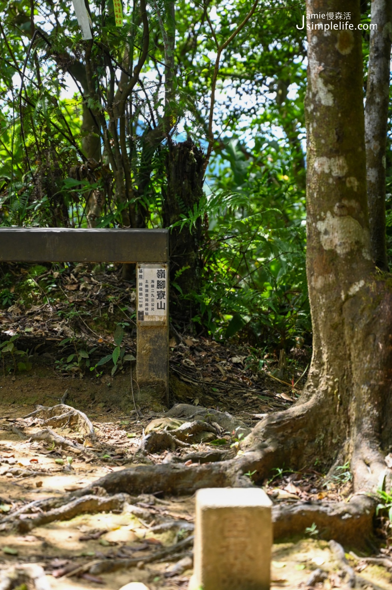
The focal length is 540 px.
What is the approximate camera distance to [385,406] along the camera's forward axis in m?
3.52

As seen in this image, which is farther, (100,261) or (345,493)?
(100,261)

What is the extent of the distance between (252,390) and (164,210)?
2.65 metres

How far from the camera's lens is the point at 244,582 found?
2.39 meters

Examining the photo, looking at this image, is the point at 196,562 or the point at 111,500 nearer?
the point at 196,562

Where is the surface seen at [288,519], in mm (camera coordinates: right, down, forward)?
(505, 1228, 2961)

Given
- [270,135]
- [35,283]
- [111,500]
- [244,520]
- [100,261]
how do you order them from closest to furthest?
1. [244,520]
2. [111,500]
3. [100,261]
4. [35,283]
5. [270,135]

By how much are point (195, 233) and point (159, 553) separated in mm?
5008

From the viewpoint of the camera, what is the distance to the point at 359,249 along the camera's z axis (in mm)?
3723

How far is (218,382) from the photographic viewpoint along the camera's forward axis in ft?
21.2

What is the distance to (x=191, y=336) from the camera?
709cm

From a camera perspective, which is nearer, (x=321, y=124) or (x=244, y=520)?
(x=244, y=520)

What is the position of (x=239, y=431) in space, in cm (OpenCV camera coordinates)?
(38, 118, 466)

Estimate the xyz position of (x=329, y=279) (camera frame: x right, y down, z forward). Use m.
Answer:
(0.94, -0.11, 3.78)

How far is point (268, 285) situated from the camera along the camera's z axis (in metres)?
8.51

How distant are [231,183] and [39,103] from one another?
5.58 m

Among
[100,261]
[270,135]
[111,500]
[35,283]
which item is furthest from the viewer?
[270,135]

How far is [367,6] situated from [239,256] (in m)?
4.06

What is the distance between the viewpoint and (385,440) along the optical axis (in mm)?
3484

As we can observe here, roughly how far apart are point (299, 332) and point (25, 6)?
6654mm

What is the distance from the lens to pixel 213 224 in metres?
11.0

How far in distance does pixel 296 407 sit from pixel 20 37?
7352 mm

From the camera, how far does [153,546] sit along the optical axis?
9.41ft
